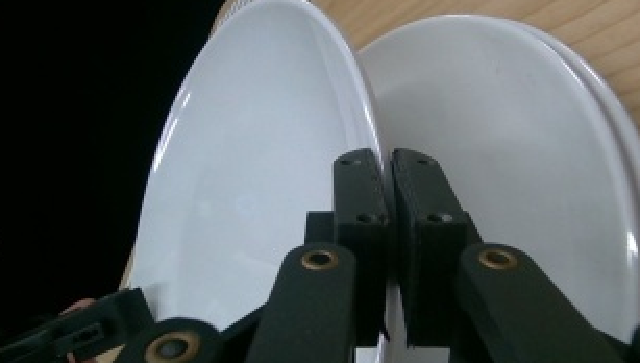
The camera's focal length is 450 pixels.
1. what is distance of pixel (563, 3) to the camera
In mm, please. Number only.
145
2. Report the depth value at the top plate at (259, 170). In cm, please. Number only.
21.2
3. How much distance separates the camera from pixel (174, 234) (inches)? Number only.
9.6
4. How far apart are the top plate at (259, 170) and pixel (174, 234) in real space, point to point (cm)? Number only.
6.7
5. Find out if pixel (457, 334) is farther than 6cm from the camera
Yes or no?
yes
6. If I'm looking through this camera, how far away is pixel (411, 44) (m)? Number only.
0.179
